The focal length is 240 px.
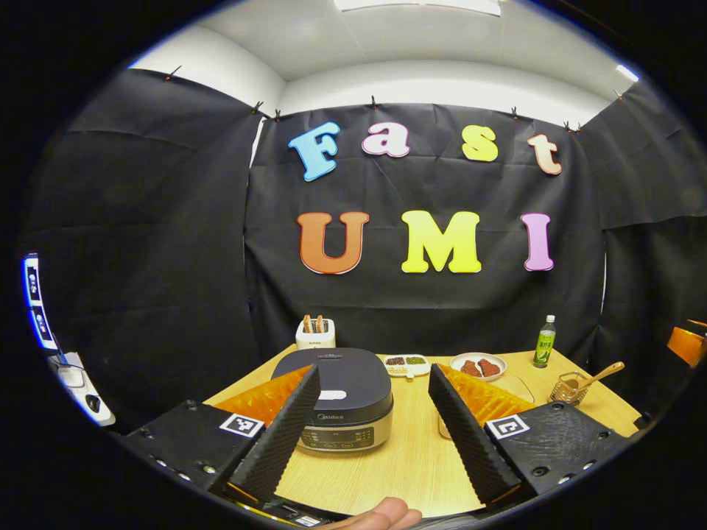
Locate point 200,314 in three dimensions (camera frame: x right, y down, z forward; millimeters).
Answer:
(-630, 222, 791)

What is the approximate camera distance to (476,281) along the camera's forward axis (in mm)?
849

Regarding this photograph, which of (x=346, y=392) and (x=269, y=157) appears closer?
(x=346, y=392)

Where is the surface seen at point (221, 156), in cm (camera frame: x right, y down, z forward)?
(-61.4, -54.6, 82.8)

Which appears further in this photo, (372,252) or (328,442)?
(372,252)

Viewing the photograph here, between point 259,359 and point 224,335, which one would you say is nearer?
point 224,335

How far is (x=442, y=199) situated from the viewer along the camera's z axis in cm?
87.5

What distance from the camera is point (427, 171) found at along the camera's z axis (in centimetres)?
88.2

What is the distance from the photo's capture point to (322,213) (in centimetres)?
96.6

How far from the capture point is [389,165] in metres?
0.911

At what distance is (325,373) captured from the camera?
38.2 centimetres

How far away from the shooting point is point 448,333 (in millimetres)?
872

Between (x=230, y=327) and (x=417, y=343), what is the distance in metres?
0.821

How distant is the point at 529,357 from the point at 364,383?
0.704 meters

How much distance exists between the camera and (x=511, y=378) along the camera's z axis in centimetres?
51.5

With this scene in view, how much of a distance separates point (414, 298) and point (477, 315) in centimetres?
28.2

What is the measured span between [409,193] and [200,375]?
4.069 ft
